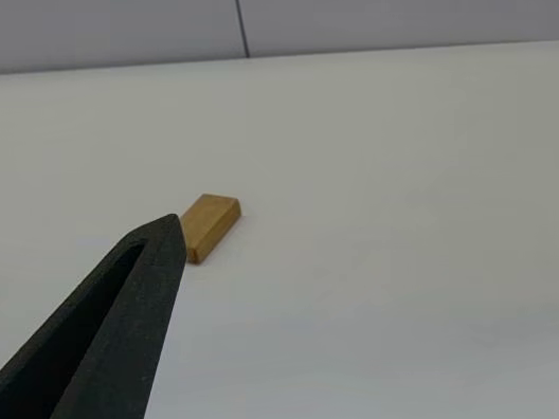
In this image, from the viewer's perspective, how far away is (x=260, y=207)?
49.5 centimetres

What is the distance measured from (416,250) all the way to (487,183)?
0.092 m

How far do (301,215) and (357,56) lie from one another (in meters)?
0.282

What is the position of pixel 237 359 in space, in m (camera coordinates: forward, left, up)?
(0.371, 0.022, -0.081)

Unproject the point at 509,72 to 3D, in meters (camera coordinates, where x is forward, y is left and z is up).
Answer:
(0.624, -0.215, 0.128)

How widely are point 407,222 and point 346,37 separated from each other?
0.332 metres

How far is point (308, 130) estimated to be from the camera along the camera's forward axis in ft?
1.922

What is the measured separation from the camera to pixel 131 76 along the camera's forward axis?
0.739 m

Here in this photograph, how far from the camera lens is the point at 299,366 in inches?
14.08

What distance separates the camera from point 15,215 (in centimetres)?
53.7

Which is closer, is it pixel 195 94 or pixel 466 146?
pixel 466 146

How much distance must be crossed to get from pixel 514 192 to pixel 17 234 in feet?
1.152

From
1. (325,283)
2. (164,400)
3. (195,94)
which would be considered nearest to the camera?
(164,400)

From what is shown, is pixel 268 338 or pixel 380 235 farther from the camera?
pixel 380 235

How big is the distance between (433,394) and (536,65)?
414 mm

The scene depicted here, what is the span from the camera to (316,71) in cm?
68.5

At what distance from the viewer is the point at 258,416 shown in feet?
1.099

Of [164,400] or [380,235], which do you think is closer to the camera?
[164,400]

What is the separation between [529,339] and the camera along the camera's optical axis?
0.344 meters

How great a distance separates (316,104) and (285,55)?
0.134 m

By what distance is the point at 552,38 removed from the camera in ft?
2.249

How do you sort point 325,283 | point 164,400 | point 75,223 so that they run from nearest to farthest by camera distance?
1. point 164,400
2. point 325,283
3. point 75,223

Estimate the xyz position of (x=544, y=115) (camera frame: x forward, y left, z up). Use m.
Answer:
(0.546, -0.219, 0.078)
